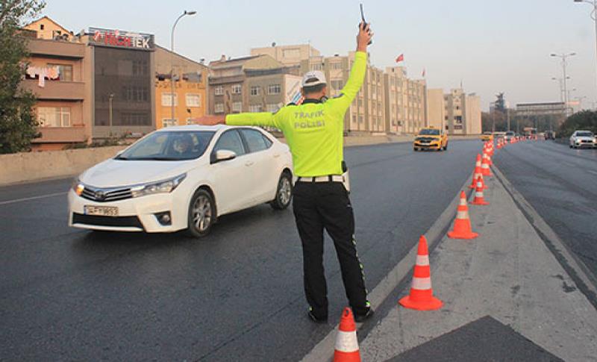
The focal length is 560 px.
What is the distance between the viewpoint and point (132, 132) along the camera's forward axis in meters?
64.4

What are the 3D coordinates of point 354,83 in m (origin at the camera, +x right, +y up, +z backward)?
(0.42, 0.74, -4.30)

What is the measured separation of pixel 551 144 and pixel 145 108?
45104 millimetres

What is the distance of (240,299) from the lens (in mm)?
4926

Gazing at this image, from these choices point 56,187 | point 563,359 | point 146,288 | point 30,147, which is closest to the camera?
point 563,359

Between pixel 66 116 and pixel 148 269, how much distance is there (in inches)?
2150

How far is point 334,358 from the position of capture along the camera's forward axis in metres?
3.18

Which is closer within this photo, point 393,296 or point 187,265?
point 393,296

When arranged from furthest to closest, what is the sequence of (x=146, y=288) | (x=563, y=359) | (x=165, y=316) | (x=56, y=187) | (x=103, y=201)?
(x=56, y=187) → (x=103, y=201) → (x=146, y=288) → (x=165, y=316) → (x=563, y=359)

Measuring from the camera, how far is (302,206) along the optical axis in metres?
4.30

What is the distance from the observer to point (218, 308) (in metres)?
4.67

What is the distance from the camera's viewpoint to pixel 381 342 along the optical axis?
3924mm

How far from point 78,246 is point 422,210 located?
19.7 ft

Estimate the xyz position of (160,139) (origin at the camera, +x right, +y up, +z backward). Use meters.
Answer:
(-2.07, 0.61, -8.41)

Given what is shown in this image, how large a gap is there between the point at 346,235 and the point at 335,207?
0.79 ft

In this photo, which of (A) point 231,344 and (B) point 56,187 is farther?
(B) point 56,187

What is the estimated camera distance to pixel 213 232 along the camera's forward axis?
8.01m

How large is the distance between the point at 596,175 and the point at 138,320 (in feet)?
56.5

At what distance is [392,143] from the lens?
65188mm

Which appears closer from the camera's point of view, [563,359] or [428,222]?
[563,359]

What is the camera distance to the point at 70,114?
5584 cm

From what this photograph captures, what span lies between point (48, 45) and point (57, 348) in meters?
55.0

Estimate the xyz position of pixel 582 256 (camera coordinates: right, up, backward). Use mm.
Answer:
(3317, -880, -6578)
